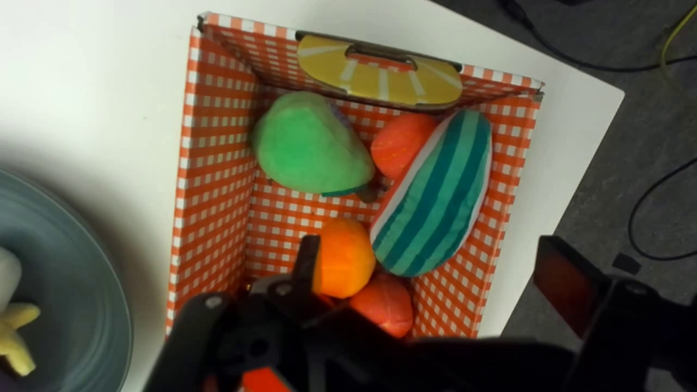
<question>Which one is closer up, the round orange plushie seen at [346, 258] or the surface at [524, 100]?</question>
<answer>the surface at [524, 100]</answer>
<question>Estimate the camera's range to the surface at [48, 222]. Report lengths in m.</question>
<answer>0.296 m</answer>
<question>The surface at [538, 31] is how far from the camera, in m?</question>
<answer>1.013 m</answer>
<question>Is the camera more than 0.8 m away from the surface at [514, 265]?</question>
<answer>no</answer>
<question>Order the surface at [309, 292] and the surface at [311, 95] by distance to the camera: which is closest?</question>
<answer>the surface at [309, 292]</answer>
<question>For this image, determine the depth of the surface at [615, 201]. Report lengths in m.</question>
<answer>1.152 m</answer>
